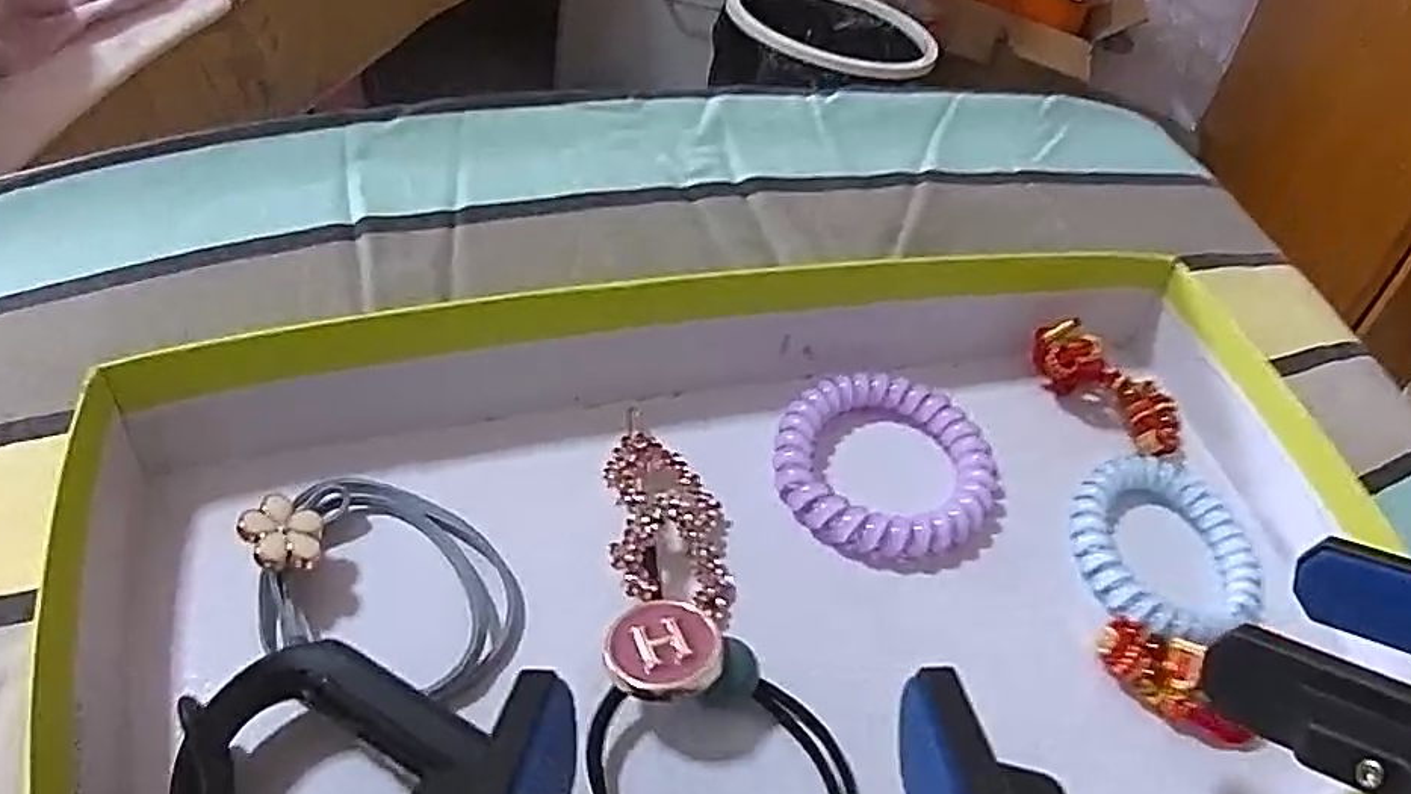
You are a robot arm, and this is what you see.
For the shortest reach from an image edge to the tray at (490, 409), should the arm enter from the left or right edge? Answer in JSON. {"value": "left"}
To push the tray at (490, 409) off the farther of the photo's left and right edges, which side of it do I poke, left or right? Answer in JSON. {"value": "left"}
